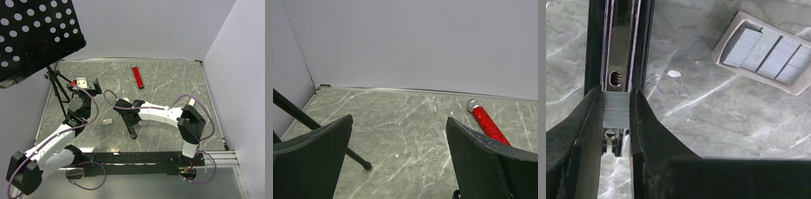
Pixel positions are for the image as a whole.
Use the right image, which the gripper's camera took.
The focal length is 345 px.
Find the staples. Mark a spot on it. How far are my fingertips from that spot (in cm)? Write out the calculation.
Where the fingertips would meet: at (616, 96), depth ≈ 14.9 cm
Staples: at (615, 104), depth ≈ 15.4 cm
Forward = object depth − fingertip depth = 15.4 − 14.9 = 0.5 cm
Right of the fingertips ≈ -0.1 cm
Down from the fingertips ≈ 0.4 cm
Distance = √(forward² + right² + down²) = √(0.5² + (-0.1)² + 0.4²) = 0.6 cm
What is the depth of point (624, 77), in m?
0.163
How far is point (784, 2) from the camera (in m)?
0.185
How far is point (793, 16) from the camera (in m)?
0.188
